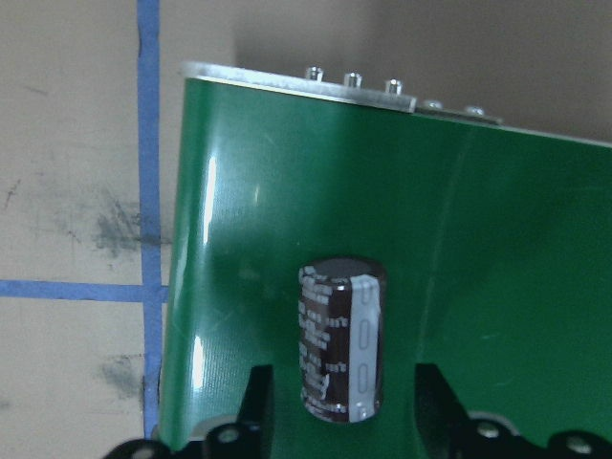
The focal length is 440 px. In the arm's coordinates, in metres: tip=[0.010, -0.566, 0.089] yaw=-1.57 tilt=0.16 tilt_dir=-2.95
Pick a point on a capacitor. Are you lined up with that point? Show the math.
Capacitor: at (342, 338)
Going straight down, the gripper lands at: (342, 385)
Offset right in the image: about 0.000 m
Offset up in the image: about 0.019 m
Image right, in the arm's axes = (cos(yaw), sin(yaw)) = (cos(-1.57), sin(-1.57)) = (0.001, -1.000)
Image up, in the arm's axes = (-sin(yaw), cos(yaw)) = (1.000, 0.001)
Move = offset right * image right + offset up * image up = 0.000 * (0.001, -1.000) + 0.019 * (1.000, 0.001) = (0.019, 0.000) m
New position = tip + move = (0.010, -0.566) + (0.019, 0.000) = (0.029, -0.566) m
Length of the move = sqrt(0.019^2 + 0.000^2) = 0.019 m
Lined up (within 0.02 m)? 0.019 < 0.02, so yes
